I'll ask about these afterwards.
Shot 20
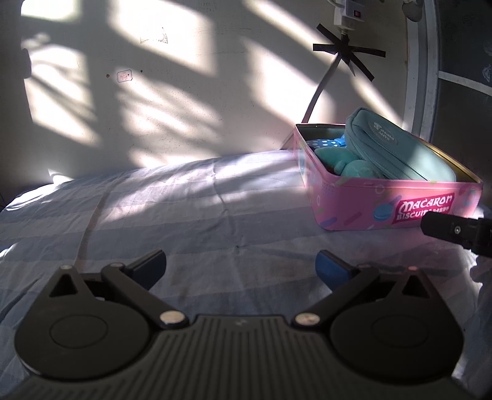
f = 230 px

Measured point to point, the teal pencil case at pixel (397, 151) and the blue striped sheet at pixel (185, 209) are 12.8 inches apart.
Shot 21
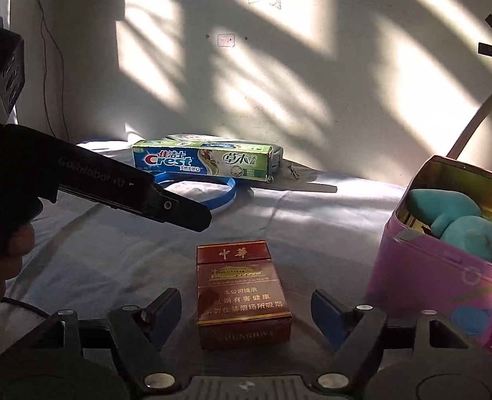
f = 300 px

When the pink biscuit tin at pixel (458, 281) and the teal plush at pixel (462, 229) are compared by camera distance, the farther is the teal plush.
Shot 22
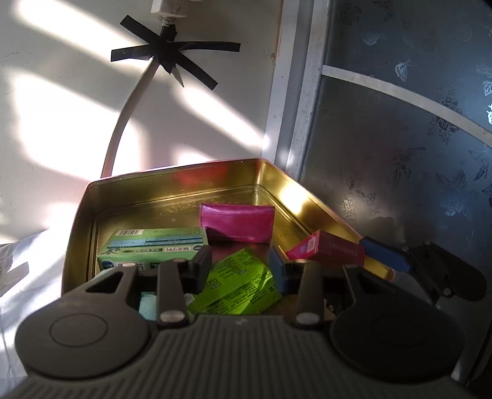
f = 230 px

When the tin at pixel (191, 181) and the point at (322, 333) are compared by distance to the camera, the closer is the point at (322, 333).
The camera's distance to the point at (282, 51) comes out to 16.0 inches.
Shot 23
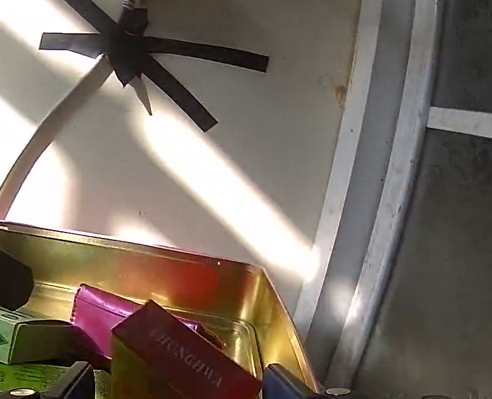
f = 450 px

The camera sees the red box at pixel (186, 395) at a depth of 4.9 inches.
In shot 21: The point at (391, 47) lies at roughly 14.2 inches from the camera.
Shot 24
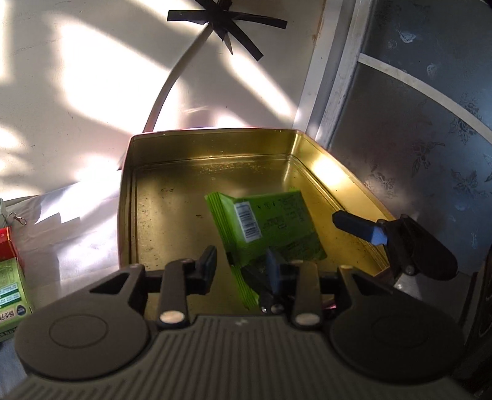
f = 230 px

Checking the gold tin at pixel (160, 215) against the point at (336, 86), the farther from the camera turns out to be the point at (336, 86).
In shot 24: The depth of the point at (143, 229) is 10.2 inches.
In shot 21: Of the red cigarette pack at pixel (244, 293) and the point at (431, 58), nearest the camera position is the red cigarette pack at pixel (244, 293).
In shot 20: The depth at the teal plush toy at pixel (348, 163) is 11.3 inches.
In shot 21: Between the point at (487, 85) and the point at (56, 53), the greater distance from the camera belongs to the point at (56, 53).
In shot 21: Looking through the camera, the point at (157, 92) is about 22.4 inches away.
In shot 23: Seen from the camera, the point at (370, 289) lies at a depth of 19.0 inches.
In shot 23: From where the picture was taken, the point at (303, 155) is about 20.0 inches away.
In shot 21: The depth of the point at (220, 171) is 15.4 inches.
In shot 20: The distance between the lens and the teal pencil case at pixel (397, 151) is 10.9 inches.
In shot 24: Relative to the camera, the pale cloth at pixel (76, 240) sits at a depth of 8.9 inches.
